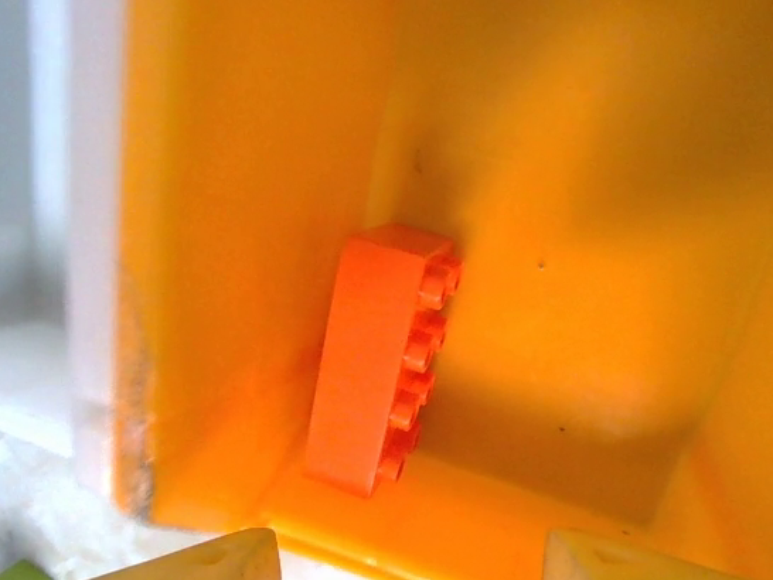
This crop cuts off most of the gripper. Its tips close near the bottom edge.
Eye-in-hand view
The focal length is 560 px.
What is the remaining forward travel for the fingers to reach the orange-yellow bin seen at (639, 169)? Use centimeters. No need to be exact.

About 6 centimeters

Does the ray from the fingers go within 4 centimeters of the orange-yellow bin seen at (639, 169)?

No

